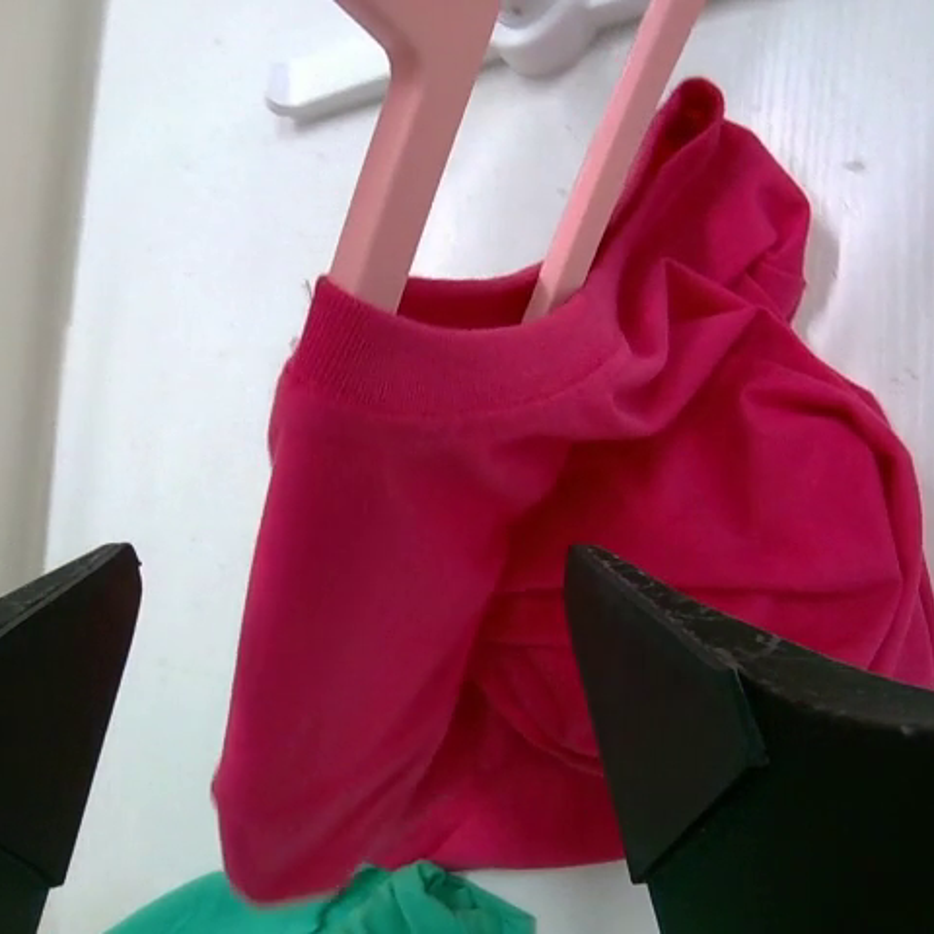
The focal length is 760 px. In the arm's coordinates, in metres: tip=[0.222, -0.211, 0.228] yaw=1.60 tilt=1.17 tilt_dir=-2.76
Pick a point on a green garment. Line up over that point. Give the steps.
Green garment: at (419, 899)
Going straight down, the gripper lands at: (698, 575)
Gap right in the picture: about -0.125 m
Gap up in the picture: about -0.147 m
Picture right, in the arm's axes = (cos(yaw), sin(yaw)) = (cos(1.60), sin(1.60)) = (-0.029, 1.000)
Picture up, in the arm's axes = (-sin(yaw), cos(yaw)) = (-1.000, -0.029)
Move = gap right * picture right + gap up * picture up = -0.125 * (-0.029, 1.000) + (-0.147) * (-1.000, -0.029) = (0.151, -0.121) m
New position = tip + move = (0.222, -0.211) + (0.151, -0.121) = (0.373, -0.332) m
Distance to move = sqrt(0.151^2 + (-0.121)^2) = 0.193 m
Lined up before moving (within 0.02 m)? 0.193 >= 0.02, so no
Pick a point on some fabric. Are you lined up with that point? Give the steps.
Fabric: at (656, 423)
Going straight down, the gripper lands at: (698, 575)
Gap right in the picture: about 0.013 m, after correcting for the viewing angle (in raw pixels, the point is left of the landing spot)
Gap up in the picture: about 0.050 m
Picture right, in the arm's axes = (cos(yaw), sin(yaw)) = (cos(1.60), sin(1.60)) = (-0.029, 1.000)
Picture up, in the arm's axes = (-sin(yaw), cos(yaw)) = (-1.000, -0.029)
Move = gap right * picture right + gap up * picture up = 0.013 * (-0.029, 1.000) + 0.050 * (-1.000, -0.029) = (-0.050, 0.012) m
New position = tip + move = (0.222, -0.211) + (-0.050, 0.012) = (0.172, -0.199) m
Distance to move = sqrt((-0.050)^2 + 0.012^2) = 0.051 m
Lined up (within 0.02 m)? 0.051 >= 0.02, so no
